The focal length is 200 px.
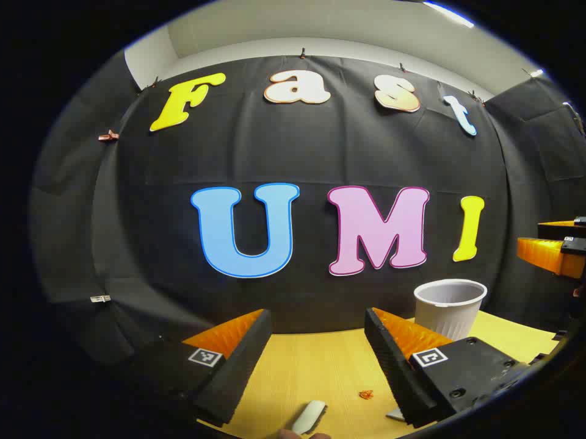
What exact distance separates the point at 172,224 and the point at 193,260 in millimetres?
160

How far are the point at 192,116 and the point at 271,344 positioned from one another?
102.7 centimetres

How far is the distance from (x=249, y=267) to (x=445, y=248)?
71.9 centimetres

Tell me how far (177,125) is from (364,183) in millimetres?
759

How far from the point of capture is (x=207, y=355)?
0.06 m

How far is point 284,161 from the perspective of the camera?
594 mm

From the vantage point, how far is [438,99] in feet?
1.92

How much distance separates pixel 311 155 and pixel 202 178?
363 millimetres

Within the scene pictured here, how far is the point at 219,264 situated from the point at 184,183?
329 millimetres

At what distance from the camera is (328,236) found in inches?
23.24

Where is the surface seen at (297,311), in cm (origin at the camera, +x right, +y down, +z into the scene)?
(0.8, 36.1, 60.4)

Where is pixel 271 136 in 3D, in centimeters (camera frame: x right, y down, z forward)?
(-7.9, -31.6, 59.9)

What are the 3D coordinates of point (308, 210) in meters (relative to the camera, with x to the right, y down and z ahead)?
(0.047, -0.033, 0.593)

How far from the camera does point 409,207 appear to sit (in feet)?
1.88

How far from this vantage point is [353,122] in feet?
1.94

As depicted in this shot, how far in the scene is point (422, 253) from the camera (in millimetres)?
573

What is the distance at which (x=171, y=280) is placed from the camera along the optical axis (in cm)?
58.9

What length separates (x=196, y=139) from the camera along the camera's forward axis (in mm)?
590
